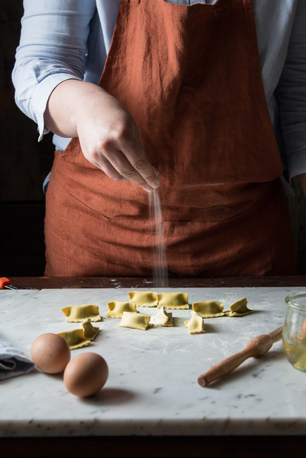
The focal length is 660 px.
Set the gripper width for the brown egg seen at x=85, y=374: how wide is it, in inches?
It measures about 1.7 in.
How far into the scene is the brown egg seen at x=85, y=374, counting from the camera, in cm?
Close to 70.6 cm.
